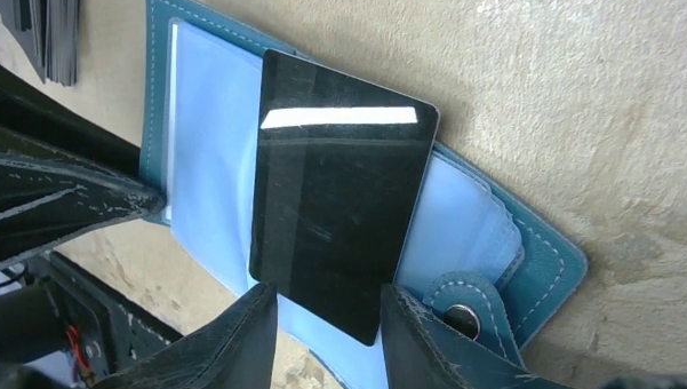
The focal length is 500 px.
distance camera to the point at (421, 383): 84 mm.
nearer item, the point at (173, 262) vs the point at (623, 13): The point at (623, 13).
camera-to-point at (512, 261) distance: 121 mm.
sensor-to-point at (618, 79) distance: 100 mm.
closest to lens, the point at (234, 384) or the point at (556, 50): The point at (234, 384).
